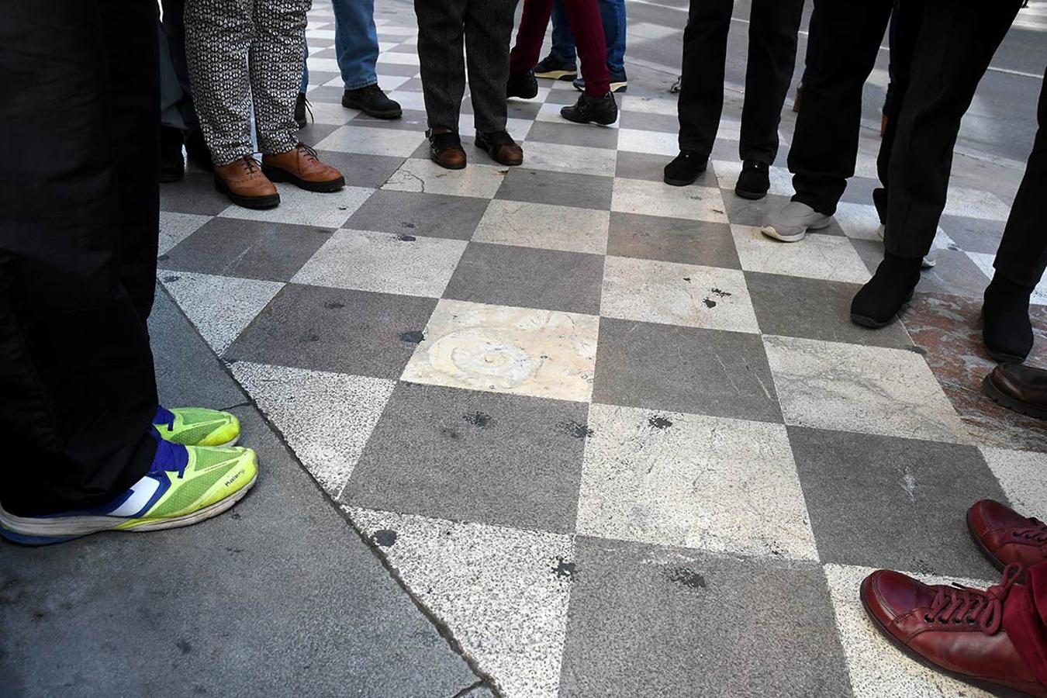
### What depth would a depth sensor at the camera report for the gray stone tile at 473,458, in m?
1.59 metres.

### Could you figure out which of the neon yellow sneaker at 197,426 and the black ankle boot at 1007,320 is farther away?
My answer is the black ankle boot.

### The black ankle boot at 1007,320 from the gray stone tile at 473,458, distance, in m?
It comes to 1.19 metres.

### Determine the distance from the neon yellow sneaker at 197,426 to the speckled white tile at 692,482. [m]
My estimate is 0.78 metres.

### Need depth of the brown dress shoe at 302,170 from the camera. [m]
I'd estimate 2.69 metres.

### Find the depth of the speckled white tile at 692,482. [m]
The speckled white tile at 692,482 sits about 1.57 metres away.

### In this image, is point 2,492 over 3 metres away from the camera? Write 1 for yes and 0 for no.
0

